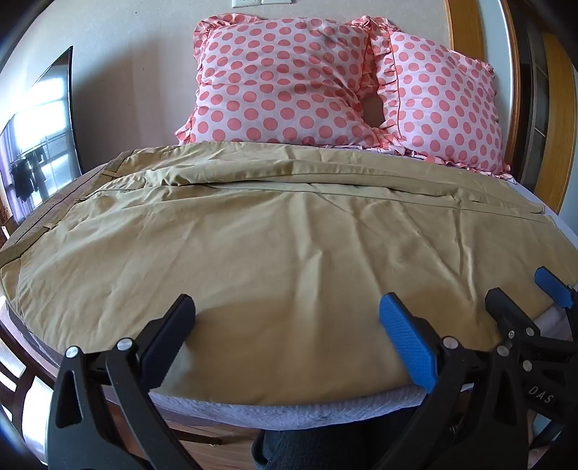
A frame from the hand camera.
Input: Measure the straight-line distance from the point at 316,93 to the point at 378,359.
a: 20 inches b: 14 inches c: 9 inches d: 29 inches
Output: a
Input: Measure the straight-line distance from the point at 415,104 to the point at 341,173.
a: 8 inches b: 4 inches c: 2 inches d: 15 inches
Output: d
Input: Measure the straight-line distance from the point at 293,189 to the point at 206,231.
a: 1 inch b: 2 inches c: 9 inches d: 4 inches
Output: d
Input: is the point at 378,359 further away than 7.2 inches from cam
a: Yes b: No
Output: b
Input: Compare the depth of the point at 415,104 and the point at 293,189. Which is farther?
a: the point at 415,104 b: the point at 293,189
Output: a
